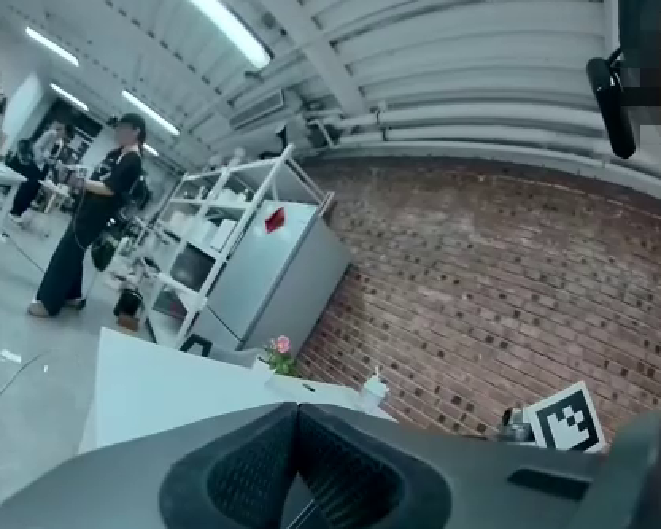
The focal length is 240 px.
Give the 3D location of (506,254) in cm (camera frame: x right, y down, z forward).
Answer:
(104.8, -7.2, 130.5)

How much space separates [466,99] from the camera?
1656 millimetres

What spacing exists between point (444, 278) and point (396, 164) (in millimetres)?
1181

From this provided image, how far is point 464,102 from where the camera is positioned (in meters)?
1.687

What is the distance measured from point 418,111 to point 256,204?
1.335m

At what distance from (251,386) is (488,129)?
77.96 inches

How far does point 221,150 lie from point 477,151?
161.31 inches

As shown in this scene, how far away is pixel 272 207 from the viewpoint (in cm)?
154.5

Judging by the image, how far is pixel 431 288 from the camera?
1.445m

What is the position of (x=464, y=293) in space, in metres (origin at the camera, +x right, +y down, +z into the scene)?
(0.787, 0.155, 1.333)

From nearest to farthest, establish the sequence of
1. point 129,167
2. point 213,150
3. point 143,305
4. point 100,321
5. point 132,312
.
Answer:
point 129,167 < point 100,321 < point 132,312 < point 143,305 < point 213,150

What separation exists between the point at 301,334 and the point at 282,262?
1.827 ft

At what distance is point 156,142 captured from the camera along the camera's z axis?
3659 millimetres

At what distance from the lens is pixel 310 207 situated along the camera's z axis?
1.363 metres

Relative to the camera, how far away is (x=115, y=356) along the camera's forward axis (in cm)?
33.2

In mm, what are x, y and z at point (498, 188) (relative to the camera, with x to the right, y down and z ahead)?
(1170, -538, 1513)

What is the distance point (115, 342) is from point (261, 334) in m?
0.934

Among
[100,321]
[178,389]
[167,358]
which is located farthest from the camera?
[100,321]

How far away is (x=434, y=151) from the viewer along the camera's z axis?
1910 millimetres

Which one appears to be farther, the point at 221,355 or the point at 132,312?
the point at 132,312

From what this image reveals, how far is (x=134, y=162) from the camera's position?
123.8 cm

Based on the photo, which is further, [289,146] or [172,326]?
[172,326]

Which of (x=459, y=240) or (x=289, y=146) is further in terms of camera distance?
(x=289, y=146)
